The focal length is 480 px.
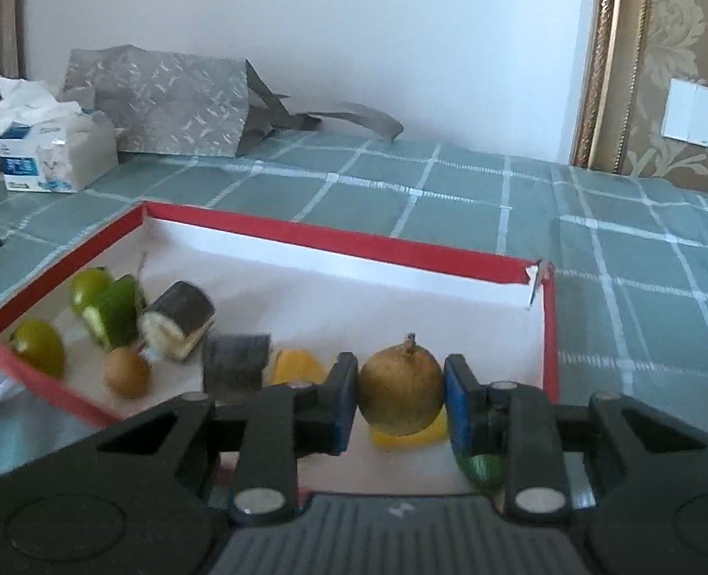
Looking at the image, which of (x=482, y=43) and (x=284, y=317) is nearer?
(x=284, y=317)

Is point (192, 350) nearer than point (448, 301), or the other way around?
point (192, 350)

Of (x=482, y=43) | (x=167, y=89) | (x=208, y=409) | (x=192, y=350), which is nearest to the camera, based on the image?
(x=208, y=409)

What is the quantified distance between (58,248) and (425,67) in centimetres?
59.1

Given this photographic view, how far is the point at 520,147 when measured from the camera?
2.367ft

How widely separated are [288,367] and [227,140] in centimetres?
37.5

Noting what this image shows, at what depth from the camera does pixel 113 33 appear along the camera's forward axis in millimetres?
803

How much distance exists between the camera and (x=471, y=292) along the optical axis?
0.31 m

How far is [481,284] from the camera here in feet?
1.02

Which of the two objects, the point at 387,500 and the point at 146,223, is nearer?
the point at 387,500

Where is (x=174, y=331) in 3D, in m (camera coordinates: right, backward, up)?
(-0.098, -0.249, -0.025)

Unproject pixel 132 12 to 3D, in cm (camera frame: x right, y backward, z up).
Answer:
(-46.0, -76.8, 53.2)

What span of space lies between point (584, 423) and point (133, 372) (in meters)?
0.21

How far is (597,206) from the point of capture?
1.508 ft

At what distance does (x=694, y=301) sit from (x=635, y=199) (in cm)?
21.5

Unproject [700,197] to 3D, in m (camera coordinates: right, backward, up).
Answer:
(0.441, -0.487, 0.109)

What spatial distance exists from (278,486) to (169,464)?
0.02m

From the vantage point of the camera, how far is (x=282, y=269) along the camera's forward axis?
34.5cm

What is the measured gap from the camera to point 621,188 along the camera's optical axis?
0.51 metres

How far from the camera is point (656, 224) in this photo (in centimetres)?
42.9

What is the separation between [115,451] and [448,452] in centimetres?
17.6

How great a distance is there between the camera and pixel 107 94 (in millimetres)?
512

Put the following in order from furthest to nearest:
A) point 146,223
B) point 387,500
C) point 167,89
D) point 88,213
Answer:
point 167,89, point 88,213, point 146,223, point 387,500
